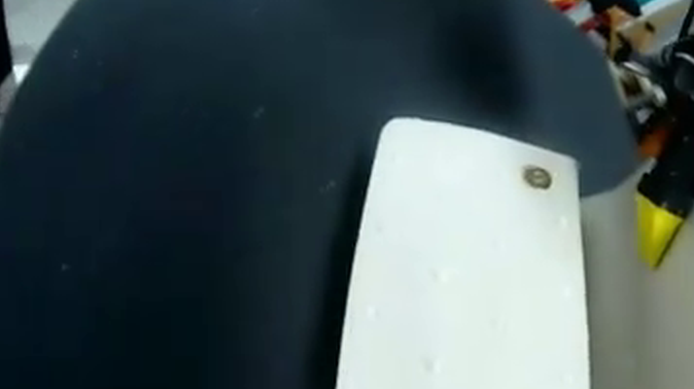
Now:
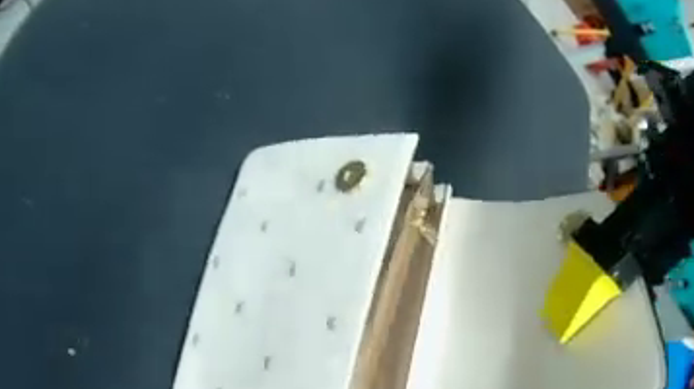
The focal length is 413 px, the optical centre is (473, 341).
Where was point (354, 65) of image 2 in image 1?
[382, 59]
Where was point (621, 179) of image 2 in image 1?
[645, 130]
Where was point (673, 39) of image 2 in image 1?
out of view
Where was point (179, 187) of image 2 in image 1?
[239, 214]
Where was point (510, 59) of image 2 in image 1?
[521, 28]
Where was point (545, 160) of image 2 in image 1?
[587, 117]
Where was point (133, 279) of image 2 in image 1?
[212, 322]
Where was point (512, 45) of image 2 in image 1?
[517, 15]
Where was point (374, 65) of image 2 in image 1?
[400, 56]
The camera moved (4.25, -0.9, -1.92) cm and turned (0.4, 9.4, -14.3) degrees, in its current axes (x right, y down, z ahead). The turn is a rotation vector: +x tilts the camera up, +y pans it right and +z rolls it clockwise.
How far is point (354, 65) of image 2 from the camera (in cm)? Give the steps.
Same point in image 1: (382, 59)
Lens distortion: too large to triangulate
Estimated depth: about 28.7 cm
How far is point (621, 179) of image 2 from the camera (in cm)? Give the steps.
Same point in image 1: (645, 130)
Lens distortion: too large to triangulate
Estimated depth: about 229.4 cm
